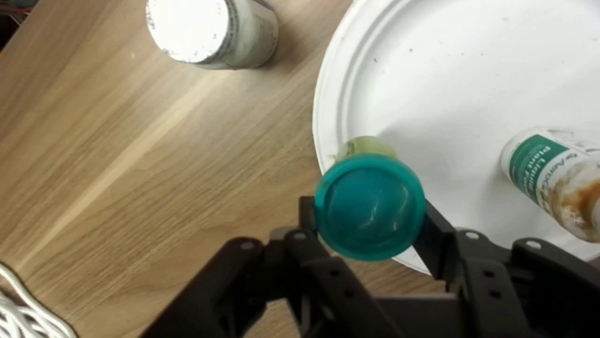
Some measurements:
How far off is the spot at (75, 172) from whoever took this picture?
Roughly 287 millimeters from the viewpoint.
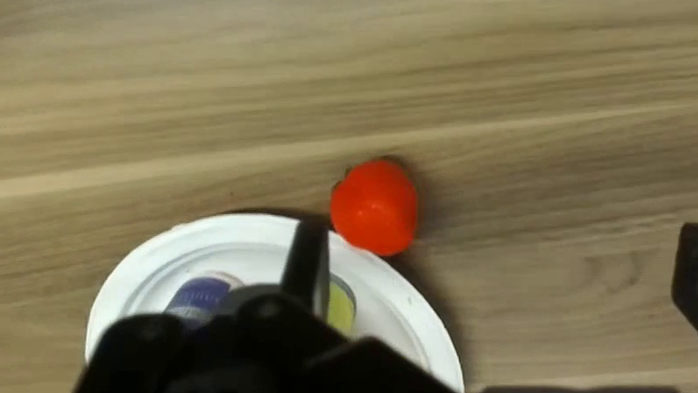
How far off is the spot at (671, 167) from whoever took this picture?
Roughly 317 millimeters from the viewpoint.
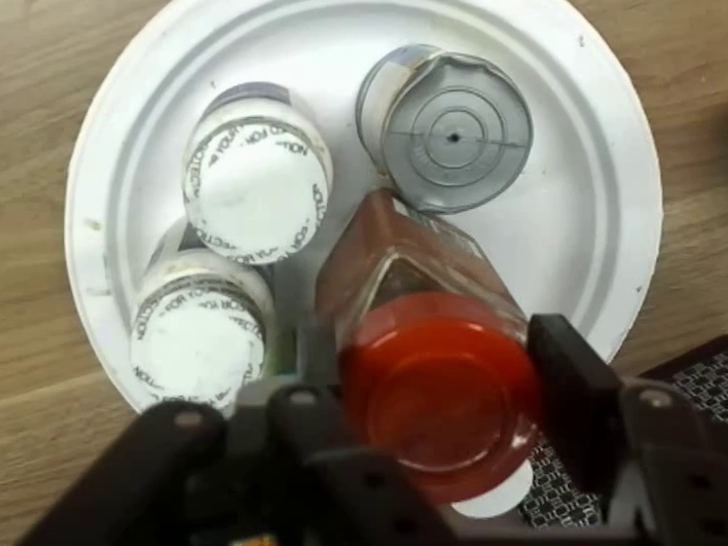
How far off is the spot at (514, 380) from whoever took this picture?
Roughly 159 millimeters from the viewpoint.
